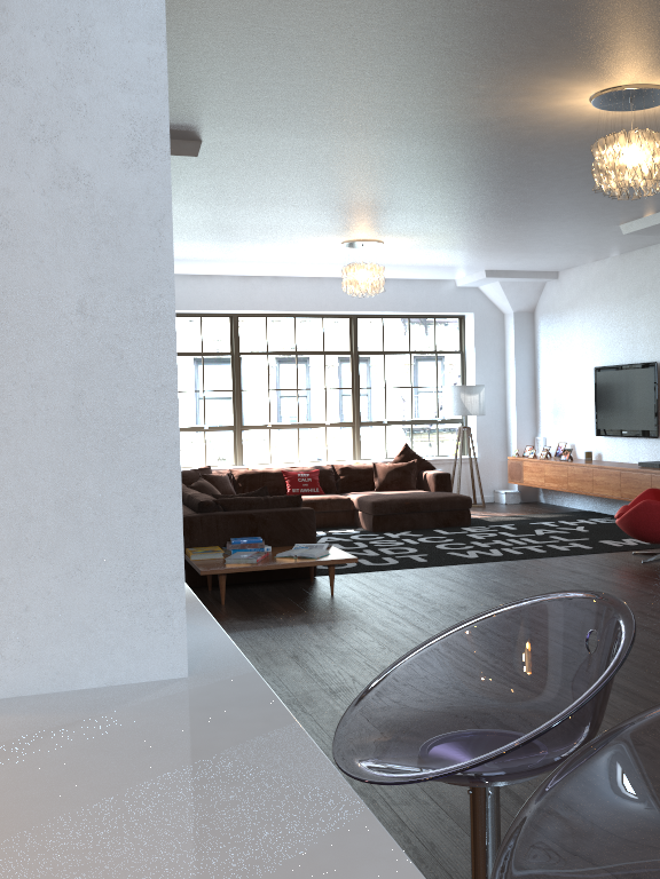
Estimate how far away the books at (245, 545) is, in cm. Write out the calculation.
Opposite edges: (226, 547), (265, 544)
Actual span: about 29.0 cm
Span in the image = sqrt((265 - 226)^2 + (547 - 544)^2) = 39 px
Focal length: about 1020 px
Depth = focal length * actual span / span in the image = 1020 * 29.0 / 39 = 758.5 cm
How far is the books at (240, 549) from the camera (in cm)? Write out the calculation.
Opposite edges: (226, 548), (272, 550)
Actual span: about 34.3 cm
Span in the image = sqrt((272 - 226)^2 + (550 - 548)^2) = 46 px
Depth = focal length * actual span / span in the image = 1020 * 34.3 / 46 = 760.6 cm
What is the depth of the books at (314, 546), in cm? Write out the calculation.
Opposite edges: (293, 546), (330, 546)
Actual span: about 28.4 cm
Span in the image = 330 - 293 = 37 px
Depth = focal length * actual span / span in the image = 1020 * 28.4 / 37 = 782.9 cm
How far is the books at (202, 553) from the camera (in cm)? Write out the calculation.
Opposite edges: (185, 554), (223, 552)
Actual span: about 28.3 cm
Span in the image = sqrt((223 - 185)^2 + (554 - 552)^2) = 38 px
Depth = focal length * actual span / span in the image = 1020 * 28.3 / 38 = 759.6 cm
